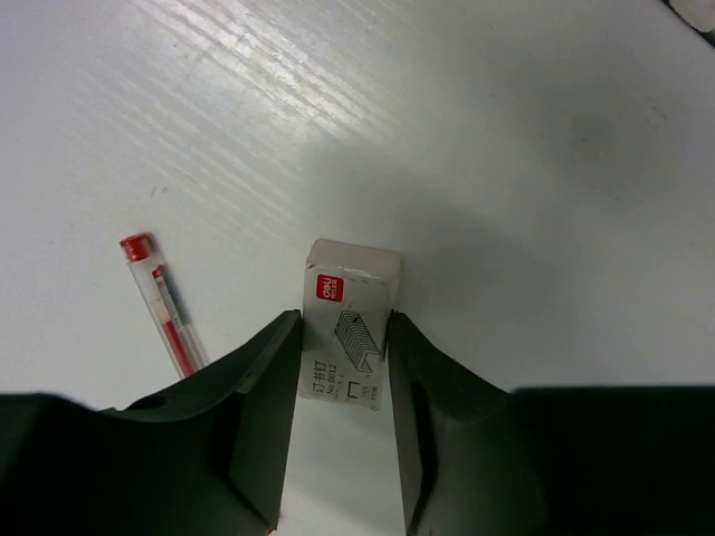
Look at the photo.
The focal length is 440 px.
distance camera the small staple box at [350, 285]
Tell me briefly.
Estimated at 13.4 centimetres.

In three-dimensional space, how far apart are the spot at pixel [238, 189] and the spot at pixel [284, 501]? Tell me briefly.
It's about 14.5 centimetres.

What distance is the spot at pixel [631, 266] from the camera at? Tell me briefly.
Estimated at 14.0 centimetres.

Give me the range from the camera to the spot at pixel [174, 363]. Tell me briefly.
I'd say 17.2 centimetres.

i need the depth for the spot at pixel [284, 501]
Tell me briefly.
Close to 20.0 centimetres.

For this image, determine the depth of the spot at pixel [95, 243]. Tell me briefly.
Roughly 15.7 centimetres from the viewpoint.

